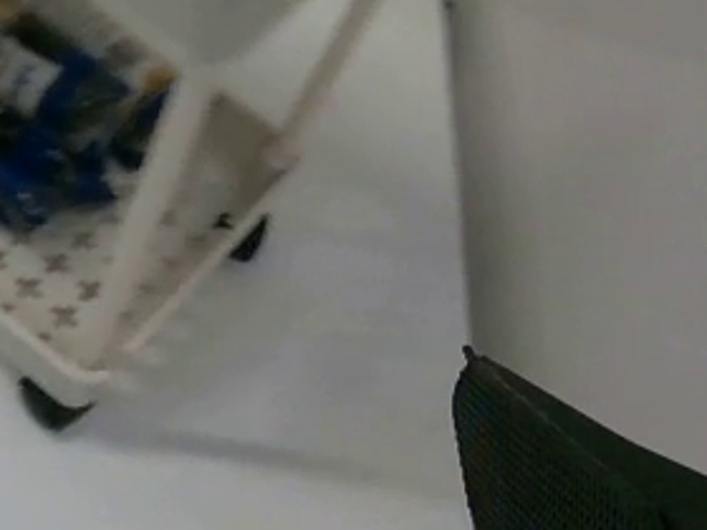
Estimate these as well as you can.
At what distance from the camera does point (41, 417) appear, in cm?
roughly 49.8 cm
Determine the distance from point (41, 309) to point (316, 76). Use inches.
roughly 7.3 in
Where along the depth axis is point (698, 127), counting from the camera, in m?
roughly 0.529 m
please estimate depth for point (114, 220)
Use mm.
roughly 535 mm
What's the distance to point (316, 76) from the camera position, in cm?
roughly 50.7 cm
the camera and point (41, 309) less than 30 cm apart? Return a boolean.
false
